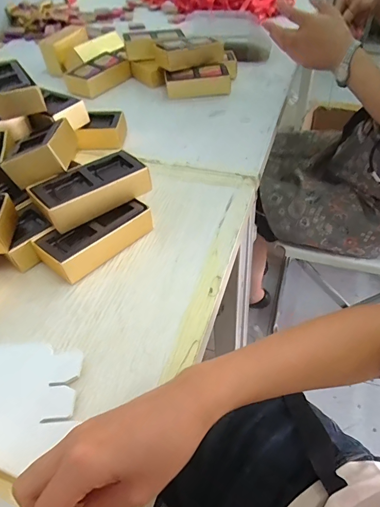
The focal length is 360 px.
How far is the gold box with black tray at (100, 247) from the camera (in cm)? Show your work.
Edge pixels: (47, 266), (145, 204)
True size: about 12.8 cm
Size in the image = sqrt((145 - 47)^2 + (266 - 204)^2) = 116 px
Distance = focal length * true size / size in the image = 360 * 12.8 / 116 = 39.7 cm
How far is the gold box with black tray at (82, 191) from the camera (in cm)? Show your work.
Edge pixels: (41, 212), (146, 166)
True size: about 12.5 cm
Size in the image = sqrt((146 - 41)^2 + (212 - 166)^2) = 115 px
Distance = focal length * true size / size in the image = 360 * 12.5 / 115 = 39.1 cm
